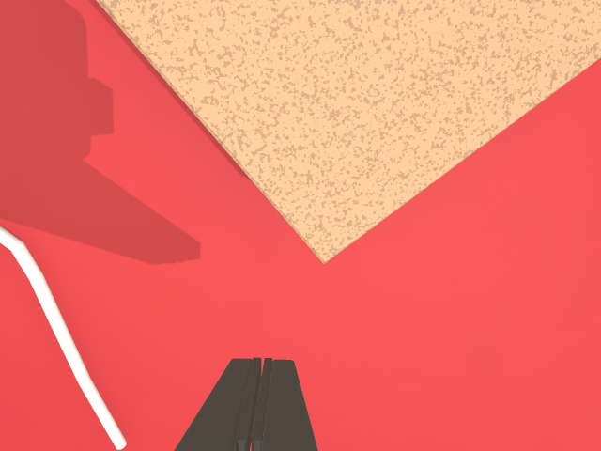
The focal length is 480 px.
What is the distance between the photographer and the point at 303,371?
18.8 centimetres

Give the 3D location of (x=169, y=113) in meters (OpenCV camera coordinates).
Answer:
(-0.038, -0.033, 0.140)

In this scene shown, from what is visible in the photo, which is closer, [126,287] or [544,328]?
[126,287]

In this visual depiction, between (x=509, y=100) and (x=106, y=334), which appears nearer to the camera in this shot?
(x=509, y=100)

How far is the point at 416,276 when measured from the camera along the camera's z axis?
0.179 m

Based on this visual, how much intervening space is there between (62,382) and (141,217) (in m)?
0.071

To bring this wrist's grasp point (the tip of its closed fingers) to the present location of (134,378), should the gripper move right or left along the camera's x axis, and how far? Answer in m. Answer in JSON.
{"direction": "left", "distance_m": 0.050}

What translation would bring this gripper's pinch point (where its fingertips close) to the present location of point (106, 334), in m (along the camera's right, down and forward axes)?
(-0.057, -0.001, 0.036)

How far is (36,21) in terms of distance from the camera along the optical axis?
0.124m

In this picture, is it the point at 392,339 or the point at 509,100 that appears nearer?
the point at 509,100

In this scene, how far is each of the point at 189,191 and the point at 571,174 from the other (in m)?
0.135

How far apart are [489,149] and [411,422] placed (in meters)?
0.123

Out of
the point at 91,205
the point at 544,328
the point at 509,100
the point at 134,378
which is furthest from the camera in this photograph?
the point at 544,328

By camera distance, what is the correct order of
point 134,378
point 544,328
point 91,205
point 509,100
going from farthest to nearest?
point 544,328
point 134,378
point 91,205
point 509,100

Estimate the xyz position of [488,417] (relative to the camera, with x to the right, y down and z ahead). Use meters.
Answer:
(0.086, 0.087, 0.218)

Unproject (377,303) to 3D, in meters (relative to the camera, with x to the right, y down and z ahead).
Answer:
(0.029, 0.029, 0.181)

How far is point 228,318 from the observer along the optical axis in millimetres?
172

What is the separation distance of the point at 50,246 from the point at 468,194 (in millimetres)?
140

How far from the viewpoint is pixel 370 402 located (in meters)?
0.201

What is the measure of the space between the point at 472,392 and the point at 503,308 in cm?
4.3

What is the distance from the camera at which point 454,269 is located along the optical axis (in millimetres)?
181

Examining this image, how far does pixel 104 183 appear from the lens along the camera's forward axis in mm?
145

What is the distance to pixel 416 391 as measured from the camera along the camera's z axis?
0.203 metres

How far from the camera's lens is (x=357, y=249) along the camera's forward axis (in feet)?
0.556

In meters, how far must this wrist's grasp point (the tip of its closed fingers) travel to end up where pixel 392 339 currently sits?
0.076

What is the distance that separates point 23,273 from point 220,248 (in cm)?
6.2
